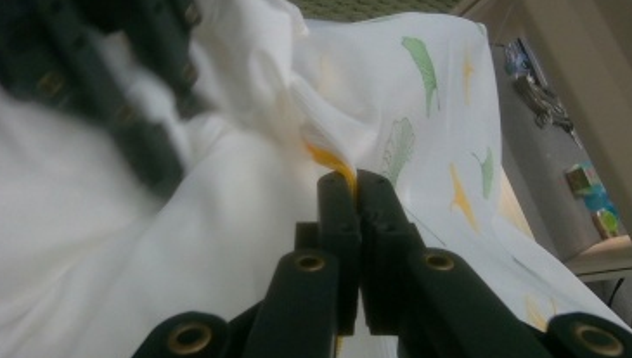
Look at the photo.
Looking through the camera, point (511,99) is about 1789 millimeters away.
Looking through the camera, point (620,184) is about 1234 millimeters away.
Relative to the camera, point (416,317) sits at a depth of 66 millimeters.
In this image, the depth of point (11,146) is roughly 167 millimeters.
